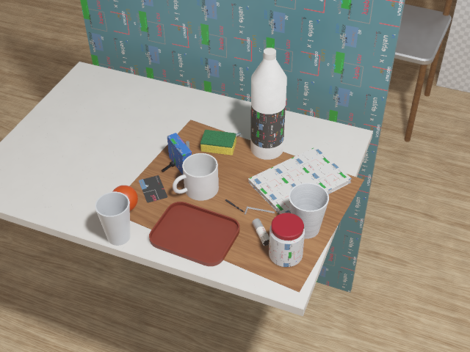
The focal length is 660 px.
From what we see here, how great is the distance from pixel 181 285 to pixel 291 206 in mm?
1125

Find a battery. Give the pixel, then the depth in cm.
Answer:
(261, 232), 155.9 cm

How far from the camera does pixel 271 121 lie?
1.675 m

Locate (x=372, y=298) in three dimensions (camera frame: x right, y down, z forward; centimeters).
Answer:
(51.3, 45.8, 247.6)

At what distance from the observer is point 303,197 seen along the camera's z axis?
5.150 ft

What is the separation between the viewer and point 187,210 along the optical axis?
1.635 m

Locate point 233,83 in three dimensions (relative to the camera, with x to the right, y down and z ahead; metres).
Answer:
(-0.003, -0.284, 2.030)

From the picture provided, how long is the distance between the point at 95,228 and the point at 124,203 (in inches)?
4.77

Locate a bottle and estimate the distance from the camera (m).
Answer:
(268,107), 1.643 m

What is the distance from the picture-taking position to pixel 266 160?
5.784 ft

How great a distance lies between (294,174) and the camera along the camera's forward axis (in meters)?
1.704

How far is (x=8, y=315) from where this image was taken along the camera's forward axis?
2.443m

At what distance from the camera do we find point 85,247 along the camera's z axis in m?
2.671

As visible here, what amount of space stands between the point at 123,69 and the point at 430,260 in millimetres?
1388

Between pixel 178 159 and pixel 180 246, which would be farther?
pixel 178 159

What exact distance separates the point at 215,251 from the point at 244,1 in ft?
2.347

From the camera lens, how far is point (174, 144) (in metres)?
1.697

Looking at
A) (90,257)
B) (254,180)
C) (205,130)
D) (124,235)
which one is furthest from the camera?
(90,257)

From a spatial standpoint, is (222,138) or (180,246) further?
(222,138)
